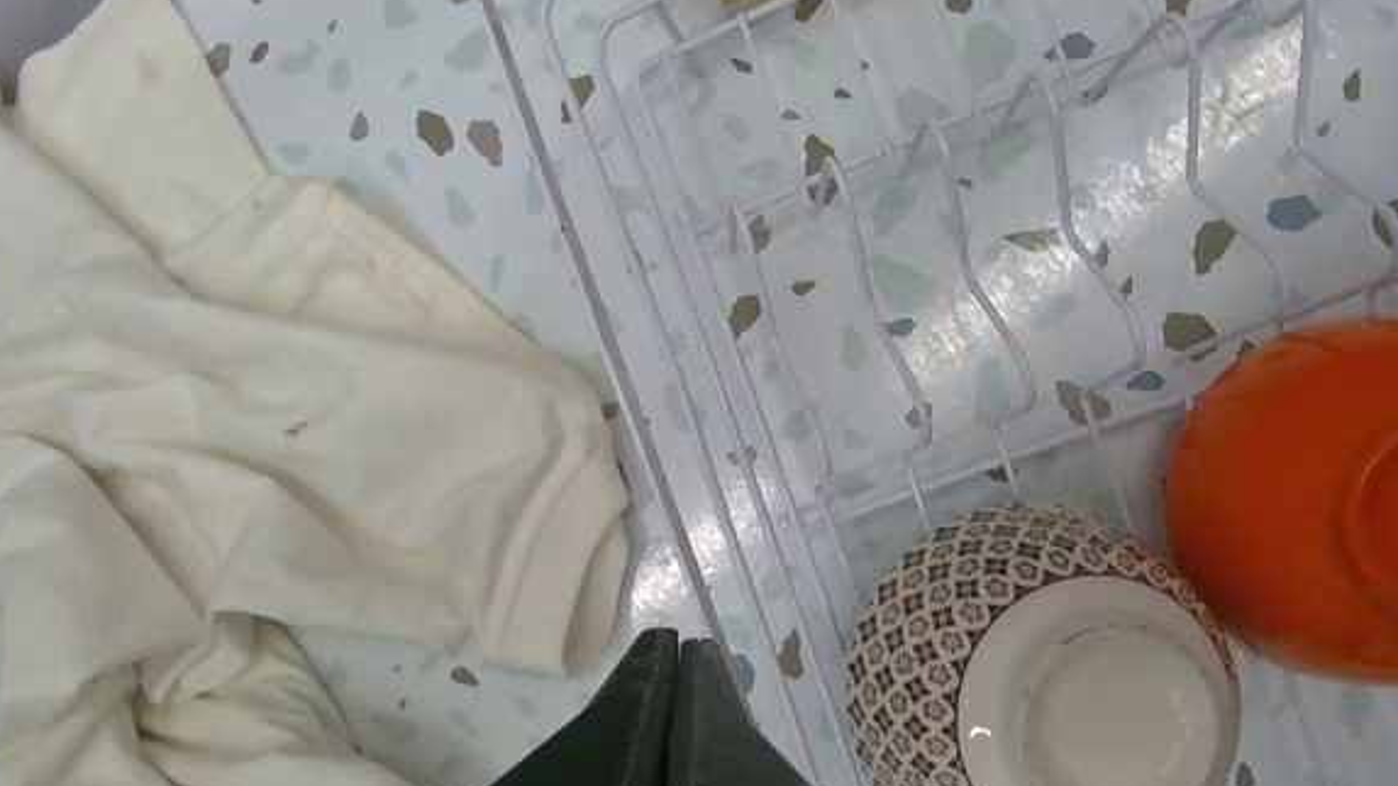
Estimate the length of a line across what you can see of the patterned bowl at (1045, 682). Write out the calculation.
Real size: about 10.3 cm
Edge pixels: (850, 682), (1235, 682)
Size in the image = 1235 - 850 = 385 px
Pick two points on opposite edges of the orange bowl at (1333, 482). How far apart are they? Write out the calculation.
Real size: about 9.9 cm
Edge pixels: (1332, 325), (1332, 674)
Size in the image = 674 - 325 = 349 px
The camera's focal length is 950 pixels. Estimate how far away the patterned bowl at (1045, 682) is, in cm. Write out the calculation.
Depth = focal length * real size / size in the image = 950 * 10.3 / 385 = 25.4 cm
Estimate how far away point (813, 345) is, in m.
0.35
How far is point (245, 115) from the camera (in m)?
0.40
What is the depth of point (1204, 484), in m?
0.28
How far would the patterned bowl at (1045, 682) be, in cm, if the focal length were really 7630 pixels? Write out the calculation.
Depth = focal length * real size / size in the image = 7630 * 10.3 / 385 = 204.1 cm
